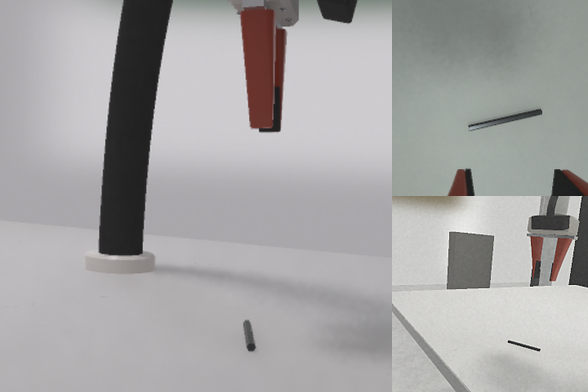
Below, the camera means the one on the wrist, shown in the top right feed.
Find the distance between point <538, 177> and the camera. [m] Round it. 0.28 m
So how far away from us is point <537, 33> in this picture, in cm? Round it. 26 cm
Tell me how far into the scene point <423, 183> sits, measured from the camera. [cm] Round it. 26 cm
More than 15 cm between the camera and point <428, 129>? yes
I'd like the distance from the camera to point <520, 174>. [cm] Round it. 27 cm
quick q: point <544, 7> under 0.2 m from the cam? no
